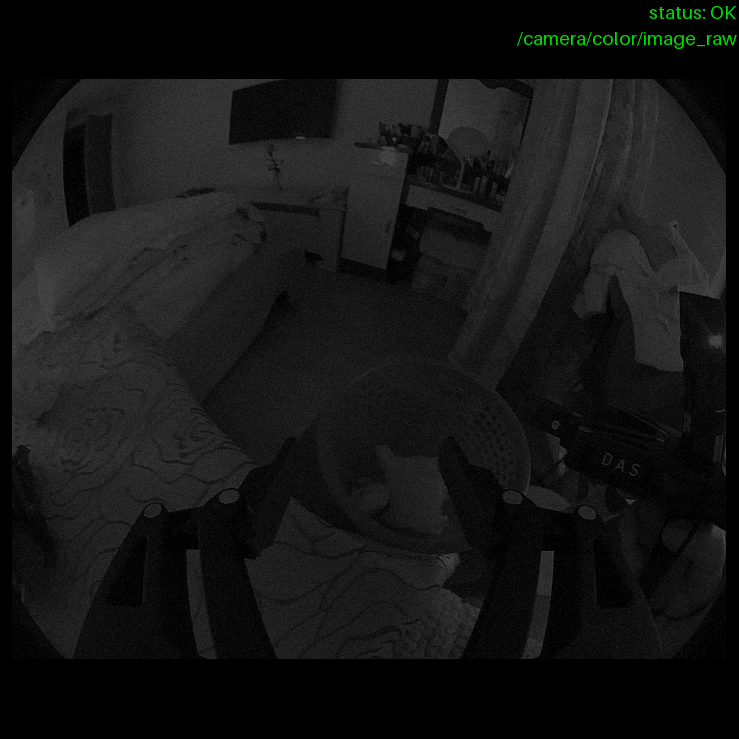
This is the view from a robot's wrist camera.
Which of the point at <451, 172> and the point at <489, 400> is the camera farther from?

the point at <451, 172>

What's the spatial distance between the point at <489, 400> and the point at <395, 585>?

22.3 centimeters

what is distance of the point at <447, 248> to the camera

134.5 centimeters

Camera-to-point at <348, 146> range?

130.1 centimeters

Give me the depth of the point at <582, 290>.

56.7 centimeters

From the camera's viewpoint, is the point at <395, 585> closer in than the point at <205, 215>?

yes

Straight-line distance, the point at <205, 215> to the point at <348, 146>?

120.2 centimeters

